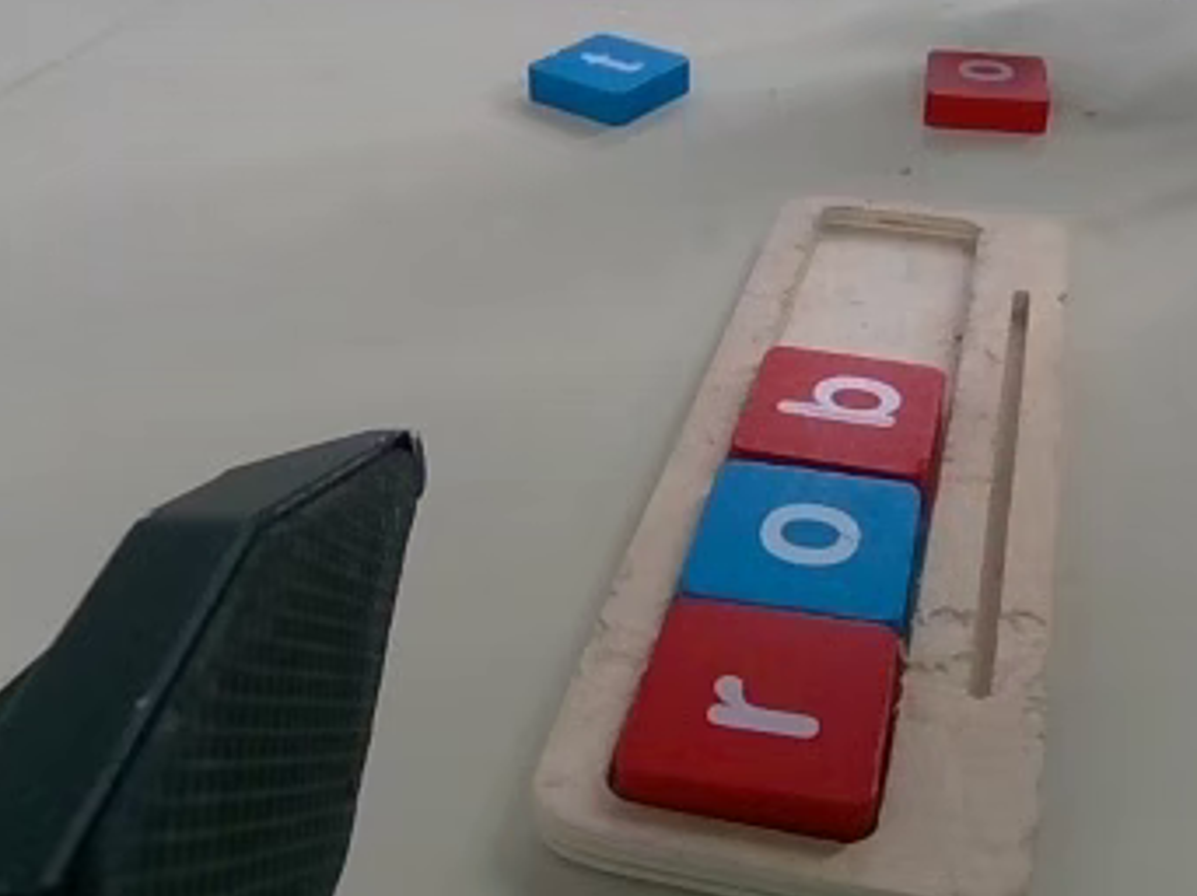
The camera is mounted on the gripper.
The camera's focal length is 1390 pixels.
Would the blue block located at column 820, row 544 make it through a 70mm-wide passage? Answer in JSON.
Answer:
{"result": true}
